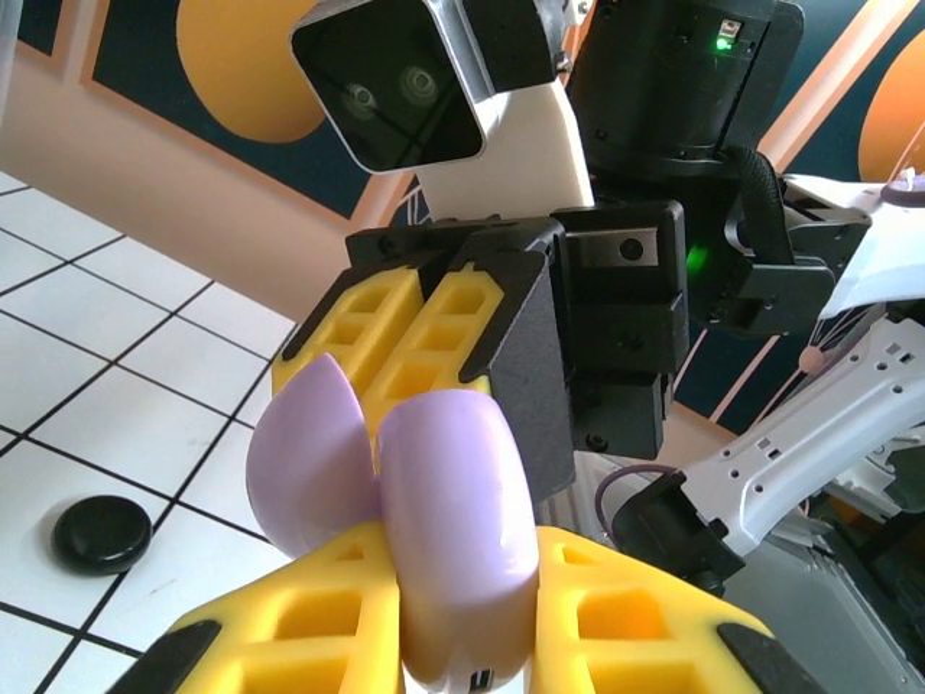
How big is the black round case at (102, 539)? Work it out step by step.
Real size ≈ 4.6 cm
Edges: (102, 495), (102, 576)
Apparent size = 576 − 495 = 81 px
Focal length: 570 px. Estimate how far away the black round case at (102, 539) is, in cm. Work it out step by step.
Depth = focal length × real size / apparent size = 570 × 4.6 / 81 = 32.4 cm
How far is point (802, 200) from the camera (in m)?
0.27
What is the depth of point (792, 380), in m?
0.72
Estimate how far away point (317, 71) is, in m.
0.13
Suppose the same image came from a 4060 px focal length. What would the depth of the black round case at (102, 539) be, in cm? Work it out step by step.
Depth = focal length × real size / apparent size = 4060 × 4.6 / 81 = 230.6 cm
